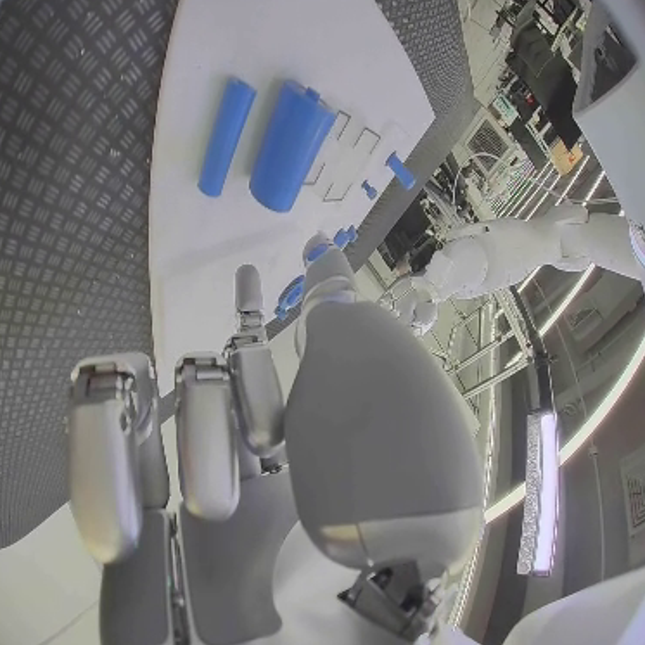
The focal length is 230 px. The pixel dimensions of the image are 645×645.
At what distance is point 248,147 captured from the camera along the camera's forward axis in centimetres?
12.6

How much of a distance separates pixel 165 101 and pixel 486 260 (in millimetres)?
493

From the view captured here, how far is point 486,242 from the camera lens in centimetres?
38.3

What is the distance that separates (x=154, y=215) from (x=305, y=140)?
0.092 meters

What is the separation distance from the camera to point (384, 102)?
0.192 m

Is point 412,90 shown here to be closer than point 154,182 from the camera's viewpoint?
No

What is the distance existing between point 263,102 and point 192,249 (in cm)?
9.6

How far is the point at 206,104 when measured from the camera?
3.35 inches

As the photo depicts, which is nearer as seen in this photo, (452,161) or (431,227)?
(452,161)

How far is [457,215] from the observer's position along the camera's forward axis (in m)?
0.770

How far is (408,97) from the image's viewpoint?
21.3 centimetres

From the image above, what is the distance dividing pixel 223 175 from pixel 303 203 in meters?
0.127

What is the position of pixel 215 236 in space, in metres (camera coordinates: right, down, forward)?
(-0.082, -0.054, 0.163)

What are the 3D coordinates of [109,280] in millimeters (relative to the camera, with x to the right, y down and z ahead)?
(-131, -22, 106)

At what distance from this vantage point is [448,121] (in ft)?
1.250

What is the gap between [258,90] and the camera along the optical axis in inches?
3.96

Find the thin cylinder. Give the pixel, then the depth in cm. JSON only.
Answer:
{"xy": [229, 135], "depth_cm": 9.3}

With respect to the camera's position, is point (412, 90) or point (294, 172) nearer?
point (294, 172)
